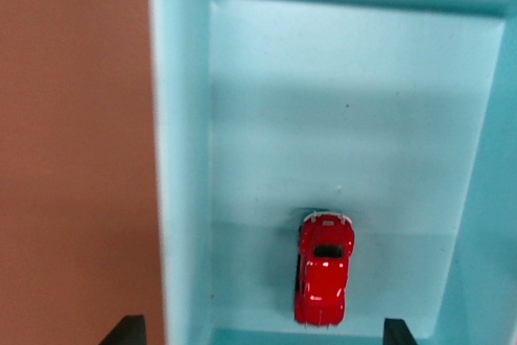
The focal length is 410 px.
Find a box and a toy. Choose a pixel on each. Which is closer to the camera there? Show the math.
Box: pixel (184, 242), depth ~ 27.8 cm
Toy: pixel (325, 268), depth ~ 32.0 cm
Comparison: 27.8 < 32.0
Answer: box
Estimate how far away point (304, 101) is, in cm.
31.6
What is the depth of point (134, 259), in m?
0.361
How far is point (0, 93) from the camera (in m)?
0.311
